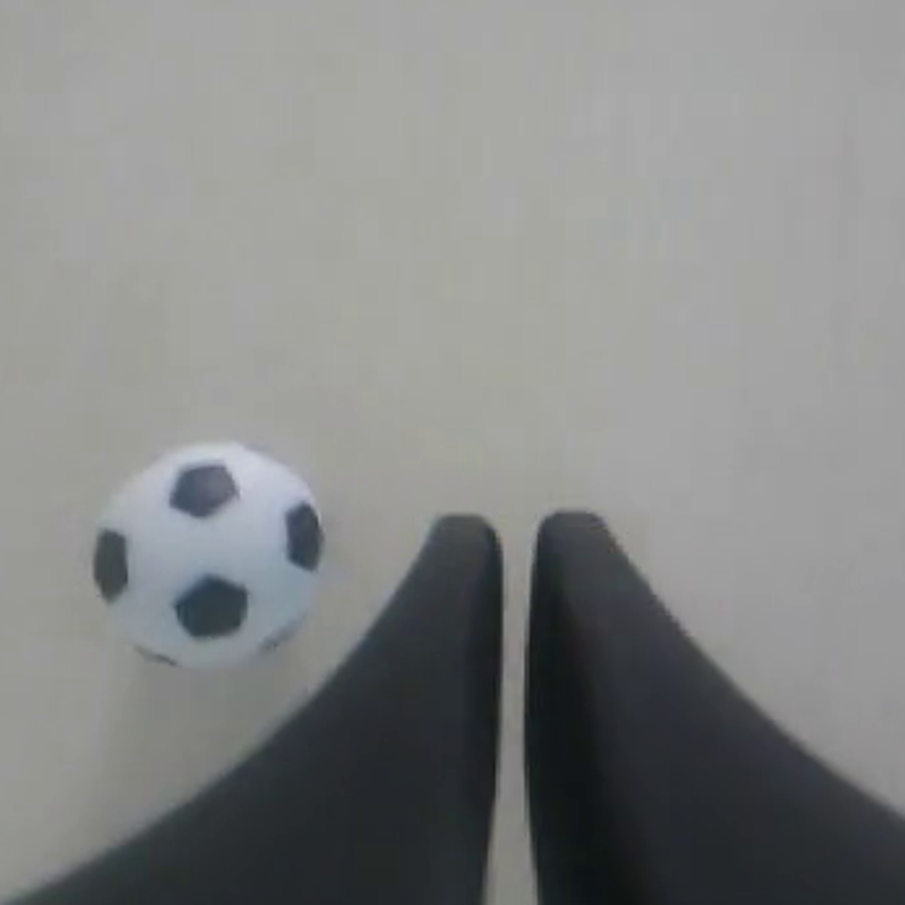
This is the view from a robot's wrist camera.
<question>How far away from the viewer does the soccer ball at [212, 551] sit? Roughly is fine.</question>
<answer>Roughly 19 centimeters.</answer>
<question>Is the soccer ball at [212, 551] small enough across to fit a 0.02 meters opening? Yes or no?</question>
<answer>No.</answer>
